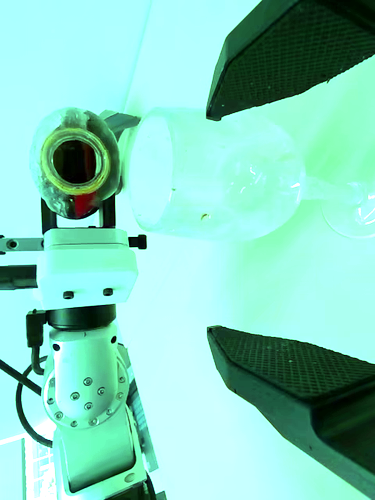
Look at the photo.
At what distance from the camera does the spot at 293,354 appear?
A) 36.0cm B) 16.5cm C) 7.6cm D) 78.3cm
C)
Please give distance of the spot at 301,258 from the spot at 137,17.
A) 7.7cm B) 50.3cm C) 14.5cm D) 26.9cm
B)
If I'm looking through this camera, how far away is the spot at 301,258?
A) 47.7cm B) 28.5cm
B)
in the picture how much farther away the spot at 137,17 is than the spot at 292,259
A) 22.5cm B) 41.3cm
A)
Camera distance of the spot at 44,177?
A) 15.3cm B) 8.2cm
A)
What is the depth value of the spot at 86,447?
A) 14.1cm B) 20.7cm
B)
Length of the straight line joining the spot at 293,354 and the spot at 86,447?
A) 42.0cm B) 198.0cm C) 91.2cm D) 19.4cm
D)
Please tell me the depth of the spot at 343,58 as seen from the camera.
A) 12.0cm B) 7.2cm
B)
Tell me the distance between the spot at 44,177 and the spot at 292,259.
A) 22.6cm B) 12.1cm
A)
